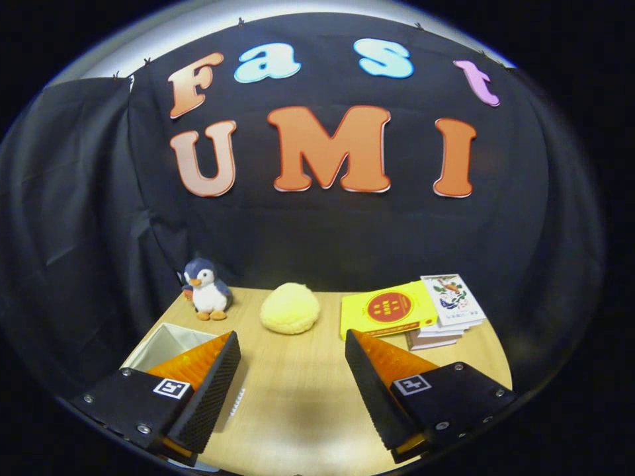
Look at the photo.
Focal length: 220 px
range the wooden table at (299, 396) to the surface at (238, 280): 68.3 centimeters
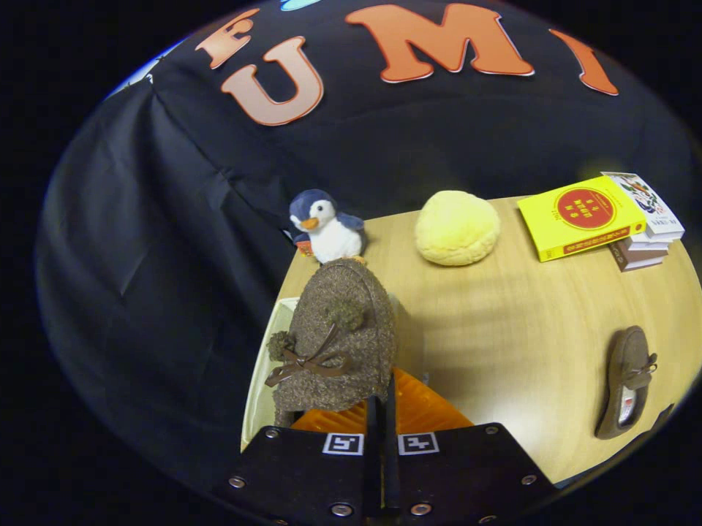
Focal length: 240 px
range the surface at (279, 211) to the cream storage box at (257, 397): 77.8 centimeters
